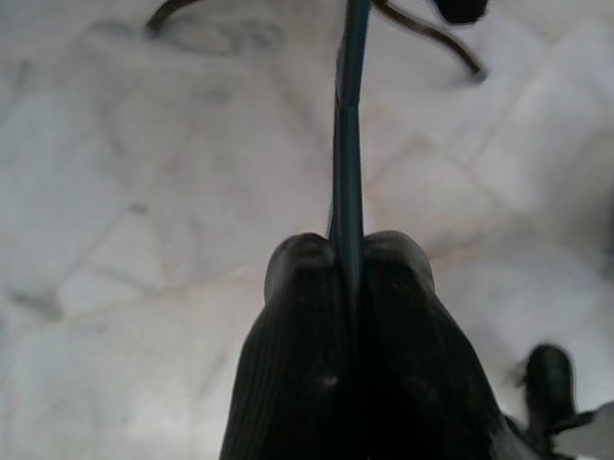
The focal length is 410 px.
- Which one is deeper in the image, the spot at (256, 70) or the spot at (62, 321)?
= spot at (256, 70)
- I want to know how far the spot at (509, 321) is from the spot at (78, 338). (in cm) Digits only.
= 71.9
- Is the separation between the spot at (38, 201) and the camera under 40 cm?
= no
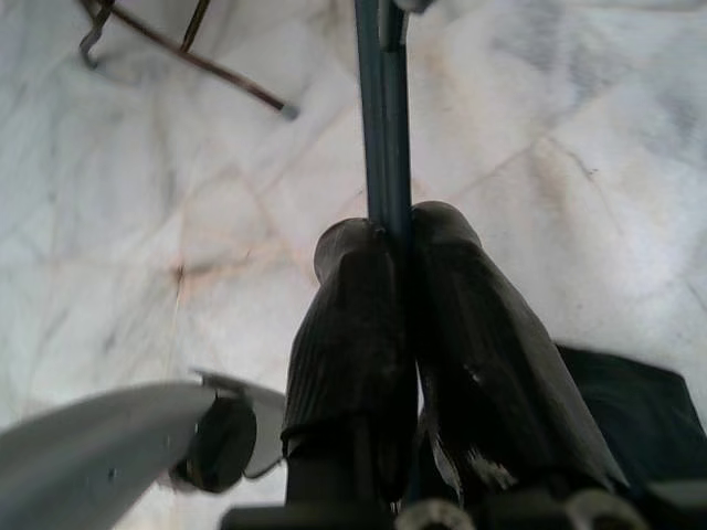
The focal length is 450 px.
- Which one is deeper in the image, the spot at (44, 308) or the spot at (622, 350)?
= spot at (44, 308)
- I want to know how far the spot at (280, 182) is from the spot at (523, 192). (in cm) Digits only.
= 43.9
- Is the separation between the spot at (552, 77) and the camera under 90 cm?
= yes
